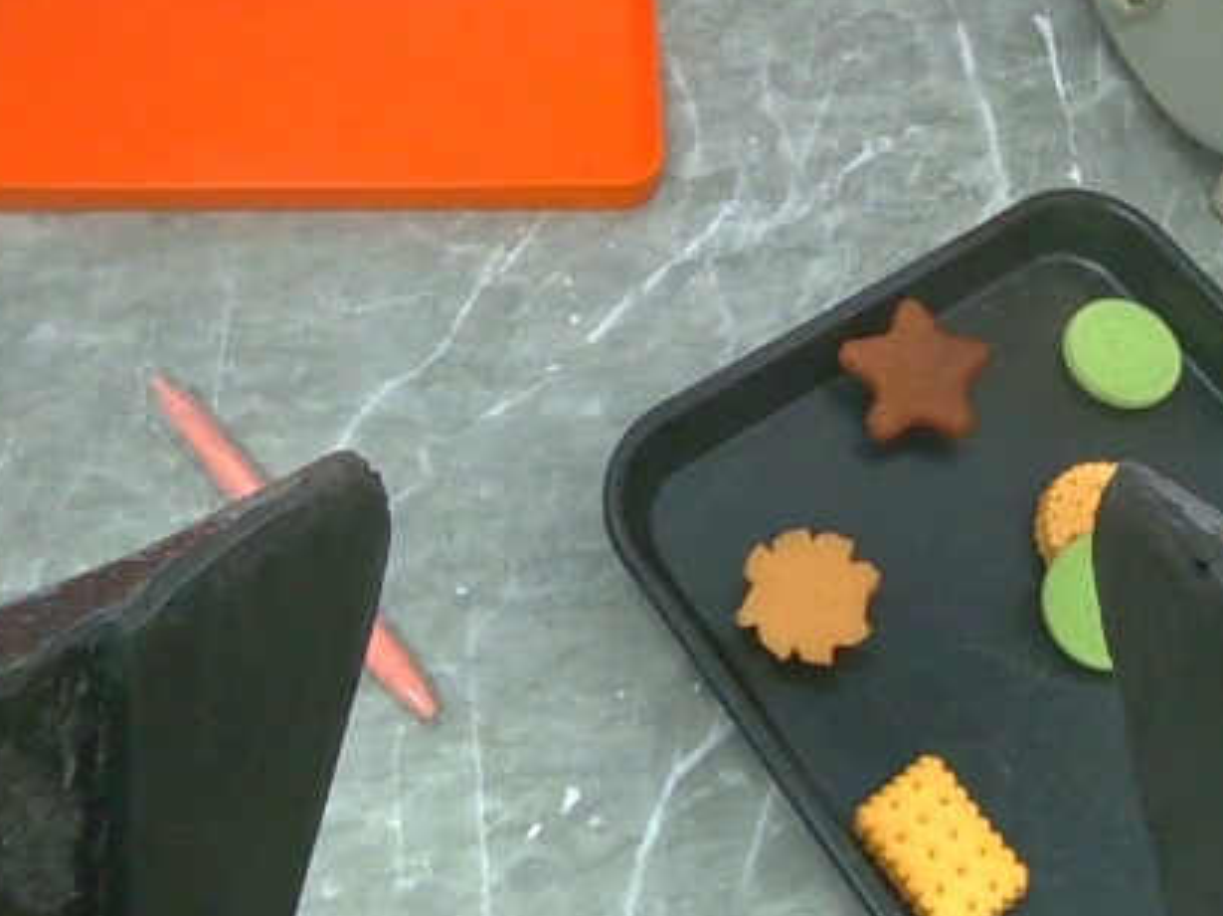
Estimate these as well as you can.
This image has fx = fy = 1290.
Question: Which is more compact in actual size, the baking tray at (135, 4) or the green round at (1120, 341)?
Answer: The green round.

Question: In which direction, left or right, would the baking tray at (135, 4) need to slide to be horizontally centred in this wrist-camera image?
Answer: Right.

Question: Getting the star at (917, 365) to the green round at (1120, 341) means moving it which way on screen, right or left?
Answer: Right.

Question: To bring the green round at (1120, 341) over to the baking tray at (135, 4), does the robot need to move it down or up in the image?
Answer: Up.

